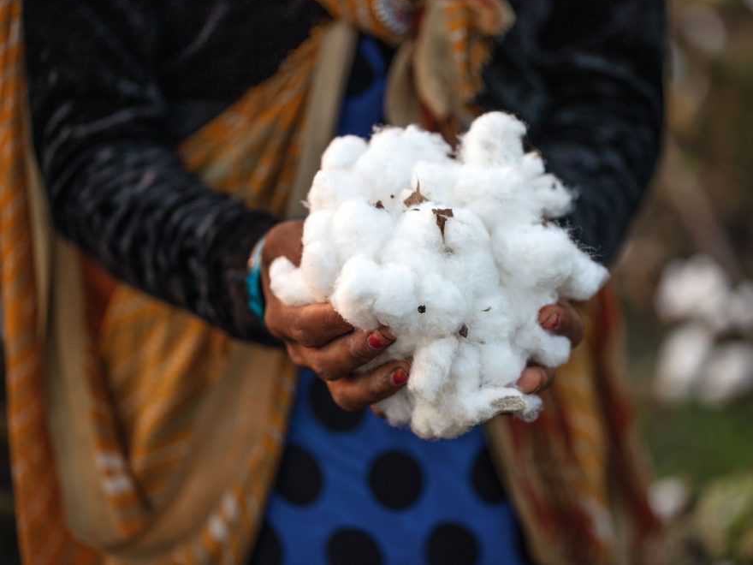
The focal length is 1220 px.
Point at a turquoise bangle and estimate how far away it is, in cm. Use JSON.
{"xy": [256, 281], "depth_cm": 70.6}
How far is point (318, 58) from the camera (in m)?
0.809
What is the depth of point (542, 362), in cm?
68.9
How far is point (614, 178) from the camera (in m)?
0.839
